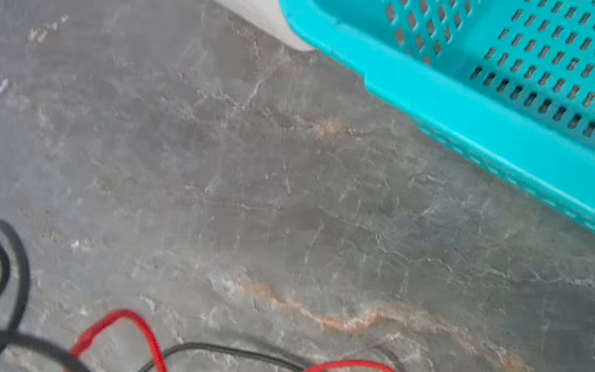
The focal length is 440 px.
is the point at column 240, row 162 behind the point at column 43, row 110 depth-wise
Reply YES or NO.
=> NO
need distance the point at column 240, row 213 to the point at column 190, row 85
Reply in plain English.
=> About 4.1 in apart.
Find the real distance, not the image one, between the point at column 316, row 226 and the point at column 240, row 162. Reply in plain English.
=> Just about 2.7 in.
